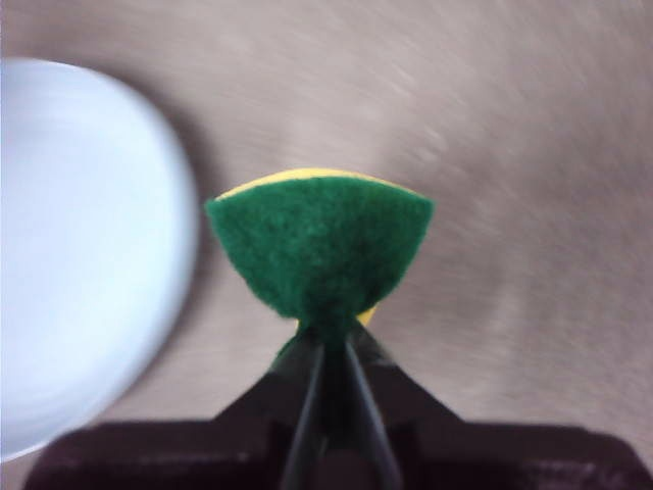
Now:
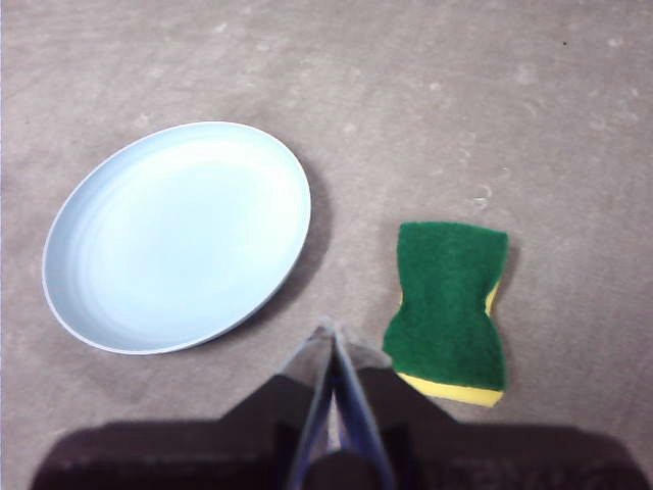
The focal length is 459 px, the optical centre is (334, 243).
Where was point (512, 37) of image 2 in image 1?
out of view
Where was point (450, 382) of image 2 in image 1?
hidden
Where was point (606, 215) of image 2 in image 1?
[587, 163]
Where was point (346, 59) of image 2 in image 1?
out of view
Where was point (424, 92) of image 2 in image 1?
out of view
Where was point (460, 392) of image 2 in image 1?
hidden
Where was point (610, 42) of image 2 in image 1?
out of view
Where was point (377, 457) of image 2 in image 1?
on the gripper
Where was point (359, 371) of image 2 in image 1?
on the gripper
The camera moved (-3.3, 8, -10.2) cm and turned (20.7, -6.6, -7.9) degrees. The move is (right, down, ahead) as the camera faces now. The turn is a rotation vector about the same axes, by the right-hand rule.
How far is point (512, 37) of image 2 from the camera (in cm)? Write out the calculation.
In image 1: out of view, so can't triangulate
Estimated depth: about 42.6 cm
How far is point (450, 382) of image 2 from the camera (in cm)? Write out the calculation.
In image 1: hidden, so can't triangulate
Estimated depth: about 24.3 cm
